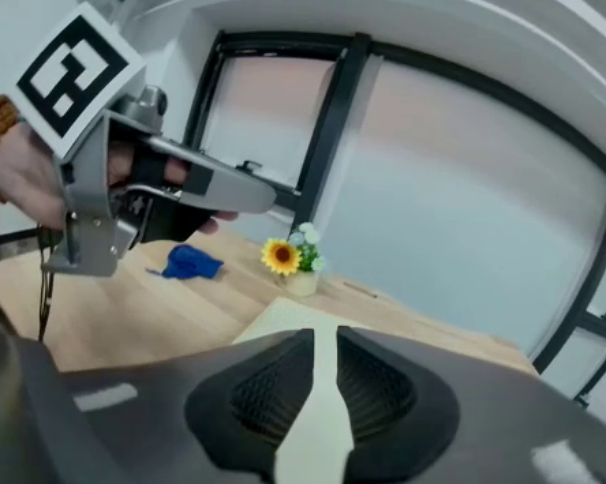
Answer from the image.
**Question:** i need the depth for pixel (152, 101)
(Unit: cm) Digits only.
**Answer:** 11.3

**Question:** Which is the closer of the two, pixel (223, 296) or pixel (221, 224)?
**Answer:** pixel (223, 296)

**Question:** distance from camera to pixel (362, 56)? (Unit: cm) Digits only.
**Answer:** 68.2

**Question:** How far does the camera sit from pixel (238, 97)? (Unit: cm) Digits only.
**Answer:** 102.0

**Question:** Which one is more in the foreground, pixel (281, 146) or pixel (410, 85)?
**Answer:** pixel (410, 85)

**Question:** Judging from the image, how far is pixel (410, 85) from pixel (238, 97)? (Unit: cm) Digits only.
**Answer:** 93.7

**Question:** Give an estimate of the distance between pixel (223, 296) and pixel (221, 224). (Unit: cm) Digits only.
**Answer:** 44.4

